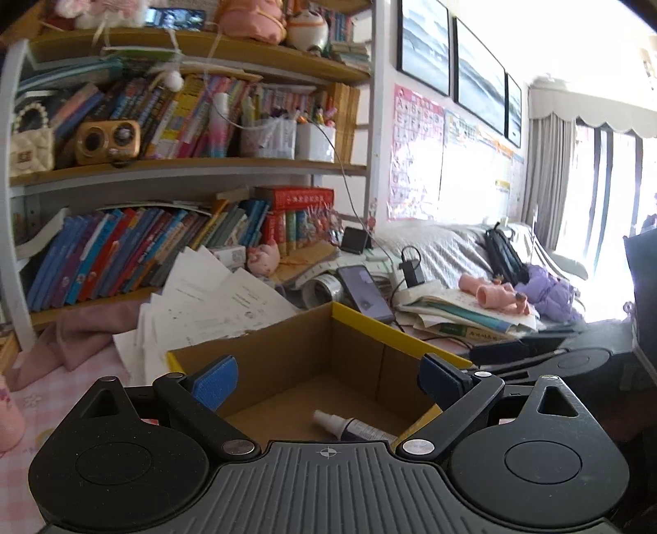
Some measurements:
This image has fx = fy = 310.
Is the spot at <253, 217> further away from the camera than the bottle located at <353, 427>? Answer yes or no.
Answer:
yes
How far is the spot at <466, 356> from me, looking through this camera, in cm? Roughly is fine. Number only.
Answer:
52
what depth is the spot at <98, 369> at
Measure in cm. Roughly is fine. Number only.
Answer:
39
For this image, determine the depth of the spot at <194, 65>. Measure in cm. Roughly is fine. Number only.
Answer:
50
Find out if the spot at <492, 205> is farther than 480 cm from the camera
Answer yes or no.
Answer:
no
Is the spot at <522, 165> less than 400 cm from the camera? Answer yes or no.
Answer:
yes
